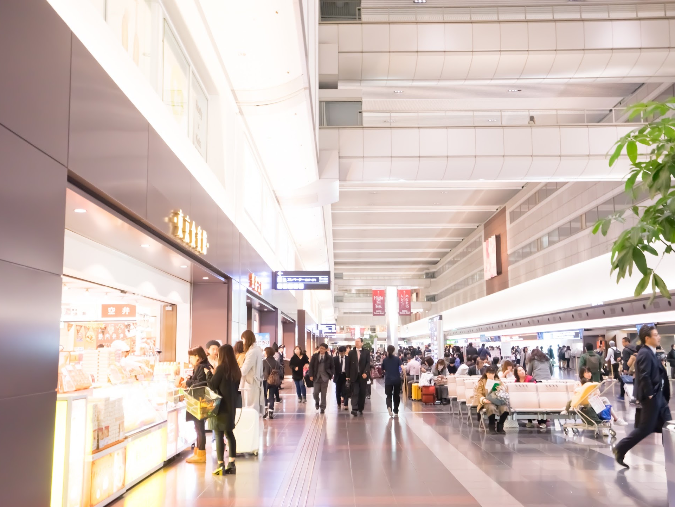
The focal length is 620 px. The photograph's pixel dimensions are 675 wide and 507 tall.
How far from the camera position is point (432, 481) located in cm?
674

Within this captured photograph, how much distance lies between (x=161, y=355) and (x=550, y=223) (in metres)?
19.9

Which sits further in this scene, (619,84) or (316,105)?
(619,84)

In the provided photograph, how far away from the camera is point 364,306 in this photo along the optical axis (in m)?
67.1

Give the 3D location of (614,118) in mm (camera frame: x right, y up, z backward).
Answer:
(7901, 3832, -17622)

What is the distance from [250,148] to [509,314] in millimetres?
21461

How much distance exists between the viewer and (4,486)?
3.52 m

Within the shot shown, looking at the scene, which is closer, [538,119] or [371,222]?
[538,119]

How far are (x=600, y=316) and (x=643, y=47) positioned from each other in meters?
10.1

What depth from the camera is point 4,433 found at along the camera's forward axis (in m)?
3.54

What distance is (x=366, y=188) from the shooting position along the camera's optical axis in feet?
82.9

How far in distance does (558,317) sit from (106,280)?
2014 centimetres

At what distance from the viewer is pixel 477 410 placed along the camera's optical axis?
1134 centimetres

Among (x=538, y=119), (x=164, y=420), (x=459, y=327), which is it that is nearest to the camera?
(x=164, y=420)

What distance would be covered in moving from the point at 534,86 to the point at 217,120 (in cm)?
1048

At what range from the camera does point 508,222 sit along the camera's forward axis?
31917 millimetres

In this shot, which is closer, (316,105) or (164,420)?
(164,420)

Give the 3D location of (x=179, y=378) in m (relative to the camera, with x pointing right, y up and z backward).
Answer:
(-2.30, -1.81, -9.01)

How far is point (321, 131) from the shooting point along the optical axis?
15743mm

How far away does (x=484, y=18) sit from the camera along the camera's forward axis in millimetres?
13891

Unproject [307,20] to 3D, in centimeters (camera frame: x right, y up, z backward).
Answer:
(-47, 369, -983)

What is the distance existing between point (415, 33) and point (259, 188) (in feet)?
16.4

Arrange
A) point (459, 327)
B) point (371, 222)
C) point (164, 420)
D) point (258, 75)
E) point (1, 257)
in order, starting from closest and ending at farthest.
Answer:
point (1, 257) → point (164, 420) → point (258, 75) → point (371, 222) → point (459, 327)
